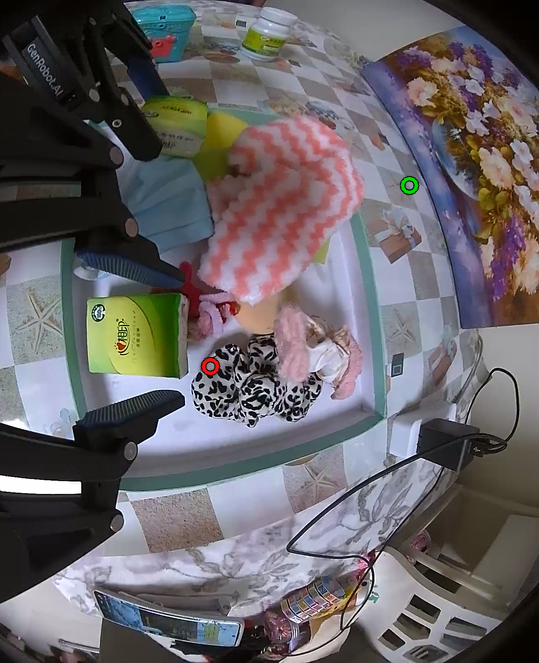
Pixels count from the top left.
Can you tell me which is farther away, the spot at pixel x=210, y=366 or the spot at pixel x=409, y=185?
The spot at pixel x=409, y=185
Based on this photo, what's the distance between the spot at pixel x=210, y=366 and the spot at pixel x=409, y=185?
37 centimetres
